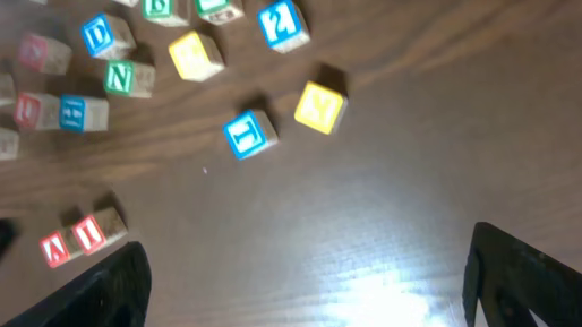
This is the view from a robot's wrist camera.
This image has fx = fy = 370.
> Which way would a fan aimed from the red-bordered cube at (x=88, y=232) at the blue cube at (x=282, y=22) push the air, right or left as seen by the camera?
Right
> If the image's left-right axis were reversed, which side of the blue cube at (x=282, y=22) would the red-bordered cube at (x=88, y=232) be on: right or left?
Right
